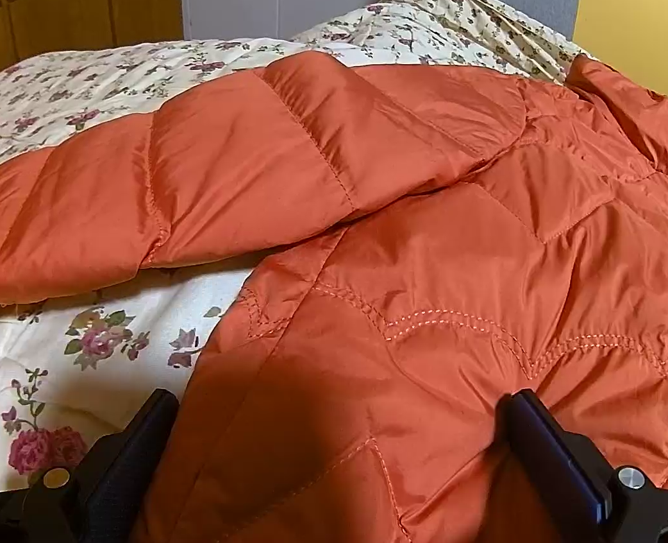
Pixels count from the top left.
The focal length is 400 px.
Weighing the orange quilted puffer jacket located at [441, 253] against the point at [442, 344] for camera distance, the nearer is the point at [442, 344].
In the real scene, the orange quilted puffer jacket located at [441, 253] and the floral cover located at [45, 389] are separated by 14.3 cm, point to point.
Measured from the camera, the closer of the point at [569, 482] and the point at [113, 181] is the point at [569, 482].
Looking at the point at [372, 66] and the floral cover located at [45, 389], what sits nearer the lens is the floral cover located at [45, 389].
From the lens, the point at [141, 205] is about 12.9 cm away.
The range from the camera to the point at [492, 283] is 10.8 cm.
Measured point to point, the point at [492, 283] and the point at [113, 181] are 14.2 cm apart.
The point at [622, 357] lies at roughly 9.0 cm from the camera.
